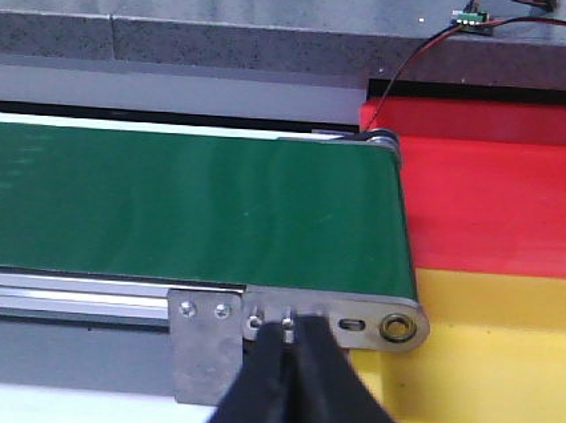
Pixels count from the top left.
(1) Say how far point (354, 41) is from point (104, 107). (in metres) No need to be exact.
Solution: 0.24
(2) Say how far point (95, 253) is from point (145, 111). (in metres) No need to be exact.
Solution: 0.32
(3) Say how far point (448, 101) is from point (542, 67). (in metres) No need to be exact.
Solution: 0.08
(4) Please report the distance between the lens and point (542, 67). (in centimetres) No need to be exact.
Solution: 53
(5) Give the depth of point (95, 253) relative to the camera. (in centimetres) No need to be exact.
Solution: 31
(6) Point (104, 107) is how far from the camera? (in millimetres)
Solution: 611
